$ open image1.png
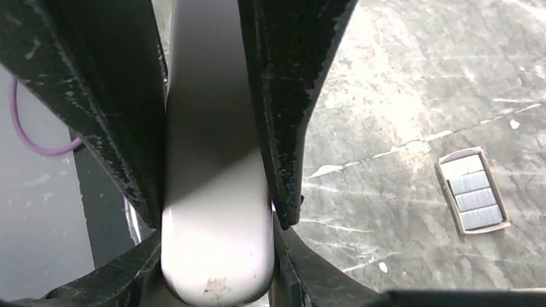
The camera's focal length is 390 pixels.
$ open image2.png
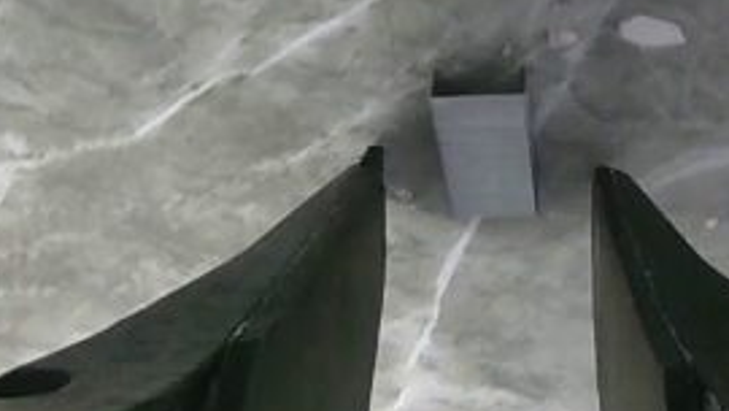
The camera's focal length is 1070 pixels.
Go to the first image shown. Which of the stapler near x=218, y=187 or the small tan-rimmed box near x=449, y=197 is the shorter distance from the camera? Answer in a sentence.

When the stapler near x=218, y=187 and the small tan-rimmed box near x=449, y=197 are compared by distance to the camera, the closer is the stapler.

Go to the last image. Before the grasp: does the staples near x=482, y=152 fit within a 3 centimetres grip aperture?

Yes.

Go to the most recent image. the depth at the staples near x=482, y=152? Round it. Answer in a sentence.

From the look of it, the staples near x=482, y=152 are 15 centimetres from the camera.

